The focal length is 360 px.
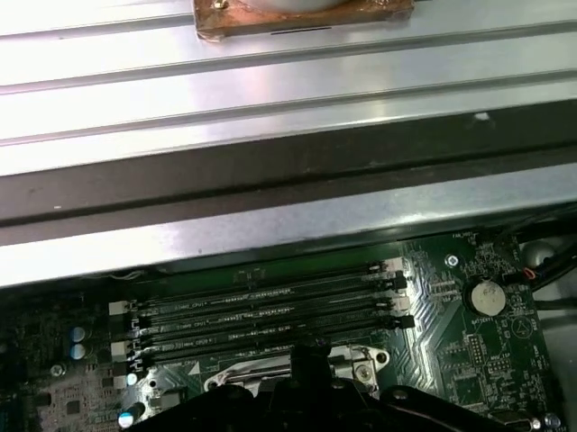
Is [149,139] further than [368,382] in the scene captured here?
Yes

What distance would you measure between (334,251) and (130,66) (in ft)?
0.628

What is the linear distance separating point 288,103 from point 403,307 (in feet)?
0.504

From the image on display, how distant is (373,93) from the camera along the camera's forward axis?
0.250 meters

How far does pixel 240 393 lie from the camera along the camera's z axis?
0.108 m

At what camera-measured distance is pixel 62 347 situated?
0.648ft

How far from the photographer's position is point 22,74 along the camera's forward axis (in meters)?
0.242

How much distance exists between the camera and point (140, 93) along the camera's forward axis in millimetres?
245

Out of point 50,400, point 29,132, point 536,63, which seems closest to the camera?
point 50,400

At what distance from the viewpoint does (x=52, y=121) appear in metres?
0.237

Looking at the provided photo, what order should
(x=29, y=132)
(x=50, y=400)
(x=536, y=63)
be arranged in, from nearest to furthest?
(x=50, y=400) < (x=29, y=132) < (x=536, y=63)

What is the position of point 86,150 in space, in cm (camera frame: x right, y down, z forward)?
(-13.3, -4.6, 23.4)

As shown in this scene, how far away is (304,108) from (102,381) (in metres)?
0.208

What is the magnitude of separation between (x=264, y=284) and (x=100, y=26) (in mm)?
220

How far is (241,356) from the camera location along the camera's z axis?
198 millimetres

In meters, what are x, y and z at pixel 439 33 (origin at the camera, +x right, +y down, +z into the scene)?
(0.112, -0.138, 0.260)

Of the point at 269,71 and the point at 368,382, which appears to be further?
the point at 269,71

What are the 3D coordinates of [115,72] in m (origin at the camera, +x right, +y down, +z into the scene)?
(-0.120, -0.104, 0.247)

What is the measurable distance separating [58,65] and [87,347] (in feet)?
0.629

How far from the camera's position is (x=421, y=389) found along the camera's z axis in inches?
7.82

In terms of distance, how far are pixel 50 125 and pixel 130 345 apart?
159mm

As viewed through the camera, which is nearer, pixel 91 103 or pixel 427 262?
pixel 427 262

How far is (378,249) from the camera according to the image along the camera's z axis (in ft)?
0.690
